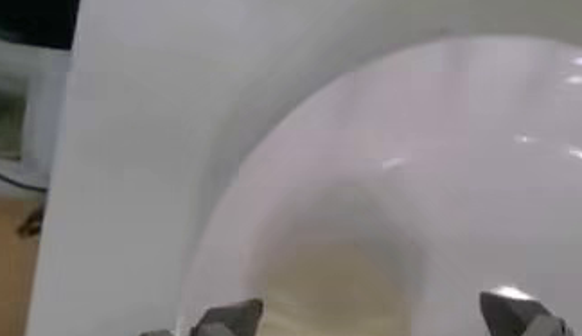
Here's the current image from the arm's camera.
### The surface at (63, 171) and the surface at (563, 99): which of them is farther from the lens?
surface at (63, 171)

### I need the actual distance from the surface at (162, 270) to the surface at (401, 218), not the on-screen one. Use mm.
129

### What depth does the camera see the surface at (162, 270) at? Use mm.
320

### Quick one: depth of the surface at (110, 308)? Use mm.
321

### How far back from the lens is the surface at (455, 99)? Use mm.
294

### what is distance of the surface at (401, 218) to the camera
Use mm.
301

### If I'm looking through this camera, how far away is the surface at (536, 60)? Use mm.
285

